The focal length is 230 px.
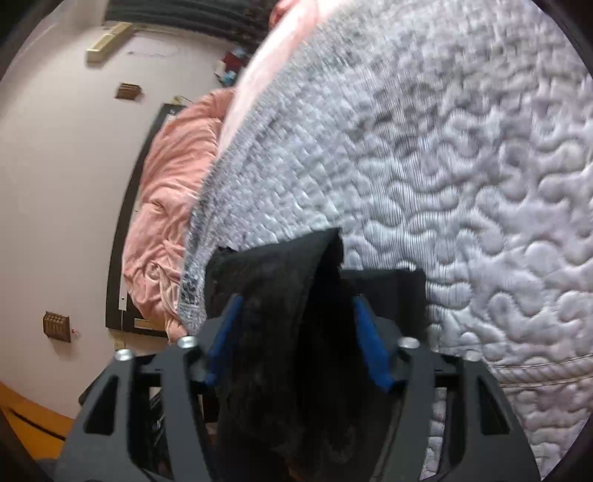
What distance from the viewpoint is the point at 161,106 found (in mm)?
1616

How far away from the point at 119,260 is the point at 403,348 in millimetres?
1748

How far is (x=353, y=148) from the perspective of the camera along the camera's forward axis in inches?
9.52

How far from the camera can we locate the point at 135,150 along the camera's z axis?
1445mm

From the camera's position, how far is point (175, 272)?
0.821 metres

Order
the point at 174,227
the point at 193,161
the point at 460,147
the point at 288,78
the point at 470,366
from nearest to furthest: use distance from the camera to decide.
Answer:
the point at 470,366
the point at 460,147
the point at 288,78
the point at 174,227
the point at 193,161

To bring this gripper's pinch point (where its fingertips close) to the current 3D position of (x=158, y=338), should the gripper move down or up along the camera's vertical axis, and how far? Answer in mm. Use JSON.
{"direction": "down", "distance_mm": 640}

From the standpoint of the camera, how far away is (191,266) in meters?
0.859

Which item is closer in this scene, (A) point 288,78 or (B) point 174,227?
(A) point 288,78

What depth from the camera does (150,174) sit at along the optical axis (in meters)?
1.089

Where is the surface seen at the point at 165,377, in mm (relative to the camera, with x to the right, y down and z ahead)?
(-43, 43, 54)

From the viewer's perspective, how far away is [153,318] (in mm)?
812

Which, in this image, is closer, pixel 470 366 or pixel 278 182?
pixel 470 366

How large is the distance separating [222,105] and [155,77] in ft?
4.630

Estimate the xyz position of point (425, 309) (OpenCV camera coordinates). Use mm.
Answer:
(91, 48, 140)

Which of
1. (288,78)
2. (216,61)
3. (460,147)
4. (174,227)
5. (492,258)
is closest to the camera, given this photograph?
(492,258)

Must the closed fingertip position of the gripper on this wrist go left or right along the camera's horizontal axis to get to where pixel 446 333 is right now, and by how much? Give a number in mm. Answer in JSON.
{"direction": "right", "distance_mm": 105}

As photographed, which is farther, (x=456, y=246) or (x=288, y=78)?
(x=288, y=78)

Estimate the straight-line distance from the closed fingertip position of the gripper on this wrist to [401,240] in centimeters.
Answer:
10.7

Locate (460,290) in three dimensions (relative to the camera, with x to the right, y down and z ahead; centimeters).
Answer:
(11.3, 3.3, 12.8)

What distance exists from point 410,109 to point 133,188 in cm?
186.0

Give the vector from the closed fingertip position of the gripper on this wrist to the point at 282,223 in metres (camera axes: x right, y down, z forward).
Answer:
(-0.026, -0.067, 0.219)

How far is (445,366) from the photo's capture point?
0.061 meters

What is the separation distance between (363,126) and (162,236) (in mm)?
963

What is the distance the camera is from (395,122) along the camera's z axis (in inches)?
7.61

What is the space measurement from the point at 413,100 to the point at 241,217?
1.429ft

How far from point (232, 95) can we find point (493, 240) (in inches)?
62.15
